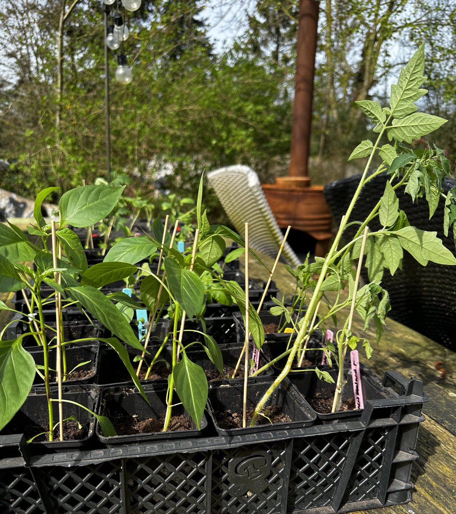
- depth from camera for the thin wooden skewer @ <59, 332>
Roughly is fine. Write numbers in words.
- fifty-three centimetres
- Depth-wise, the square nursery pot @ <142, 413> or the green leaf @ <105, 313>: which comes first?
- the green leaf
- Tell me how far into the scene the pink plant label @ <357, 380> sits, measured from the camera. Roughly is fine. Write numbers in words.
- sixty-two centimetres
